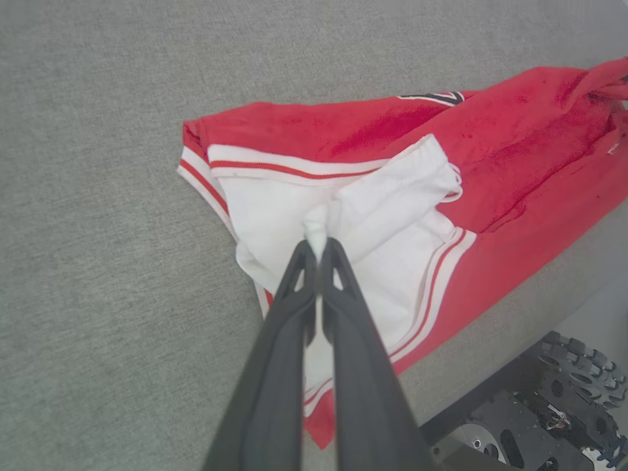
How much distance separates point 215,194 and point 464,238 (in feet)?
0.553

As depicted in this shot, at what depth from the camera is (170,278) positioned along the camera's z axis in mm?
182

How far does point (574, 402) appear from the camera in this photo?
18.18 inches

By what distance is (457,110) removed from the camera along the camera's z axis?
233 millimetres

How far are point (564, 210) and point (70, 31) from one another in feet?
1.252

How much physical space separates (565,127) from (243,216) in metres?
0.305

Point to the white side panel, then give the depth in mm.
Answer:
(372, 197), 168 mm

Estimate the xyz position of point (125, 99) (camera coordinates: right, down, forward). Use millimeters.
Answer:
(-114, -83, 197)

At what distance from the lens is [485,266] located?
227 mm

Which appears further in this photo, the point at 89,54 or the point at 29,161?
the point at 89,54

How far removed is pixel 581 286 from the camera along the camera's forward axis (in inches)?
11.01

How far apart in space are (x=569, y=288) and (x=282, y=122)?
0.287 meters

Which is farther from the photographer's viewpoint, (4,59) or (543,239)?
(543,239)

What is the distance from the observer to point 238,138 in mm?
187

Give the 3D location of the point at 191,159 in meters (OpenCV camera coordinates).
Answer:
(-0.072, -0.045, 0.192)

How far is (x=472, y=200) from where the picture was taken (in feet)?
0.763

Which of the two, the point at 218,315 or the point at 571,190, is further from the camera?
the point at 571,190

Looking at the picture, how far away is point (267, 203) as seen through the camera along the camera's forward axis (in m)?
0.187
